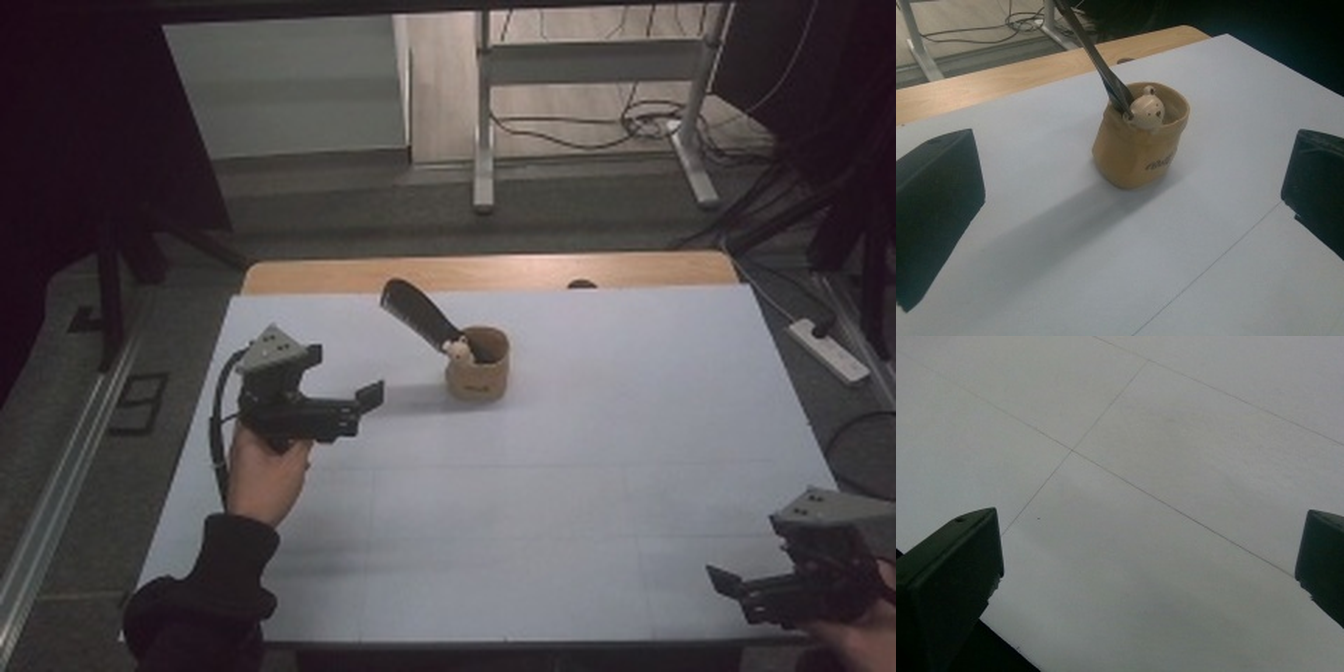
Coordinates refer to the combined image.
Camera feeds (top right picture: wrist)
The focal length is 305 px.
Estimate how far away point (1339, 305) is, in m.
0.253
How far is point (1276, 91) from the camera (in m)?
0.488
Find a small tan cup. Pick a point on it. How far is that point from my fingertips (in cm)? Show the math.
Where the fingertips would meet: pixel (1126, 155), depth: about 10.8 cm
Small tan cup: pixel (1139, 143), depth: about 25.9 cm
Forward = object depth - fingertip depth = 25.9 - 10.8 = 15.1 cm
Right of the fingertips: about 1.7 cm
Down from the fingertips: about -1.6 cm
Distance = sqrt(forward^2 + right^2 + down^2) = sqrt(15.1^2 + 1.7^2 + (-1.6)^2) = 15.3 cm
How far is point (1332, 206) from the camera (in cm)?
7.4
